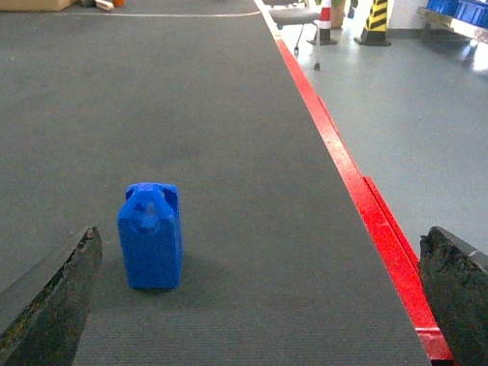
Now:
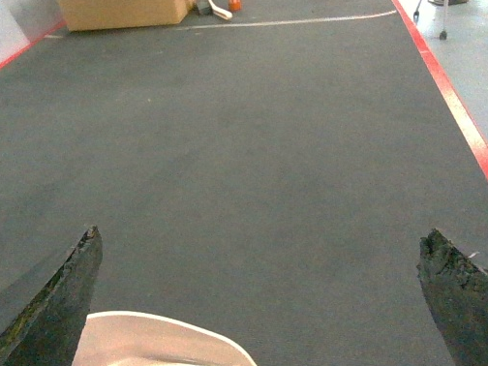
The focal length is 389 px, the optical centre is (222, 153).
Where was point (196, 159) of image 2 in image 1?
[51, 97]
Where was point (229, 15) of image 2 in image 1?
[111, 6]
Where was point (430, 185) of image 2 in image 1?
[261, 112]
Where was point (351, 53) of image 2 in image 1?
[216, 36]
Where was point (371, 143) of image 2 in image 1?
[218, 88]
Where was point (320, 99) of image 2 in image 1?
[181, 62]
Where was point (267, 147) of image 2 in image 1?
[124, 90]
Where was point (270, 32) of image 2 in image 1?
[147, 20]
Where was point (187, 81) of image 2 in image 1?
[56, 48]
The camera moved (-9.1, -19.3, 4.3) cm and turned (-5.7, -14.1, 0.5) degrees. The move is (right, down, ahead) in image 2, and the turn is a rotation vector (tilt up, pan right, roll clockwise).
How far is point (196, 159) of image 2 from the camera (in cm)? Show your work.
Match in image 1: (51, 97)
Lens distortion: small
Corrected for the turn = (51, 97) rotated by (5.7, 14.1, -0.5) degrees = (153, 63)
Disparity in y = 63 - 159 = -96 px
Pixels from centre = 63 - 153 = -90 px
Depth = (focal length * move down - pixels from centre * move ahead) / disparity = (389 * (-19.3) - (-90) * 4.3) / (-96) = (-7507.7 - (-387)) / (-96) = -7120.7 / (-96) = 74.2 cm
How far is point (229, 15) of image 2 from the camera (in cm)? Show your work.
Match in image 1: (111, 6)
Lens distortion: small
Corrected for the turn = (111, 6) rotated by (5.7, 14.1, -0.5) degrees = (206, -33)
Disparity in y = -33 - 15 = -48 px
Pixels from centre = -33 - 153 = -186 px
Depth = (focal length * move down - pixels from centre * move ahead) / disparity = (389 * (-19.3) - (-186) * 4.3) / (-48) = (-7507.7 - (-799.8)) / (-48) = -6707.9 / (-48) = 139.7 cm
